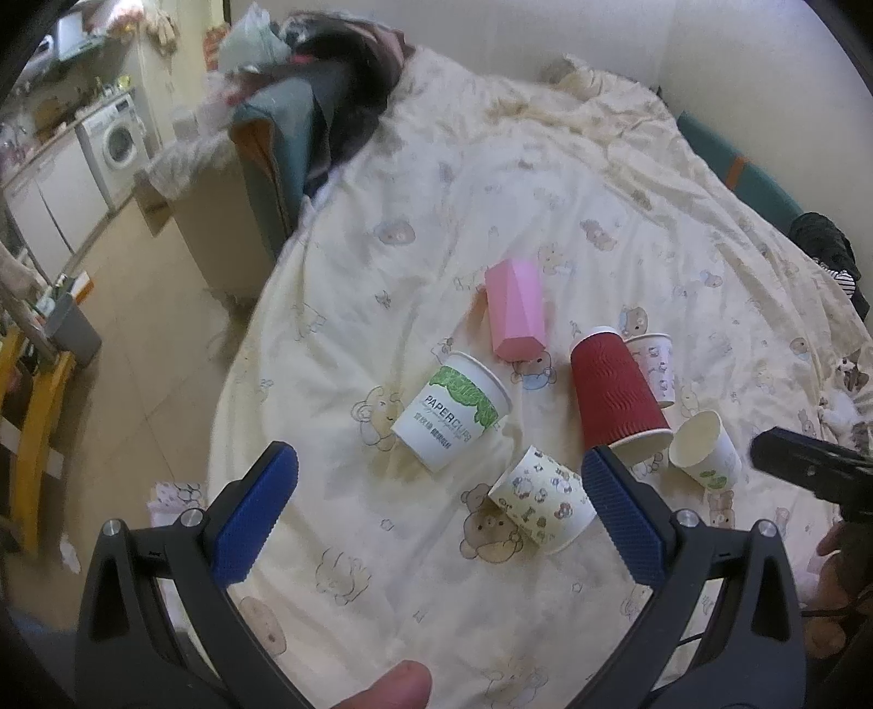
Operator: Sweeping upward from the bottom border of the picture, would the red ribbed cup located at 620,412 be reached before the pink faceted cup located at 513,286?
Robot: yes
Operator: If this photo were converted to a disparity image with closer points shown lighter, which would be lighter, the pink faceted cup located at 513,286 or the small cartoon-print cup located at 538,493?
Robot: the small cartoon-print cup
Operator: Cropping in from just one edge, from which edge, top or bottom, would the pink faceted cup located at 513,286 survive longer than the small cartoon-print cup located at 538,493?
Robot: bottom
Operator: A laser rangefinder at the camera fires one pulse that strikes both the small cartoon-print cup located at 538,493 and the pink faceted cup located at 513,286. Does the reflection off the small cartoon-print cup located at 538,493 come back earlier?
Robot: yes
